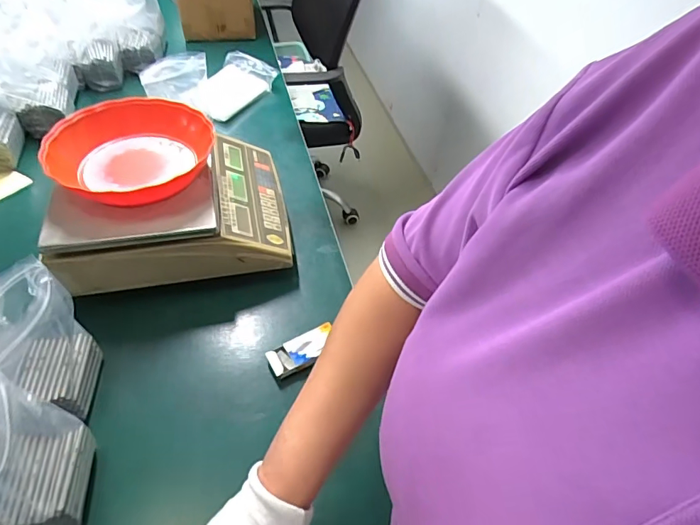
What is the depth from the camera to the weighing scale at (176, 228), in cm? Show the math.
Opposite edges: (39, 233), (284, 200)
Real size parallel to the image plane ≈ 36.6 cm
Size in the image = sqrt((284 - 39)^2 + (233 - 200)^2) = 247 px
Focal length ≈ 460 px
Depth = focal length * real size / size in the image = 460 * 36.6 / 247 = 68.2 cm
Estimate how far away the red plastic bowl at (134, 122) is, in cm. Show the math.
Opposite edges: (38, 151), (210, 150)
Real size parallel to the image plane ≈ 23.1 cm
Size in the image = sqrt((210 - 38)^2 + (151 - 150)^2) = 172 px
Depth = focal length * real size / size in the image = 460 * 23.1 / 172 = 61.8 cm
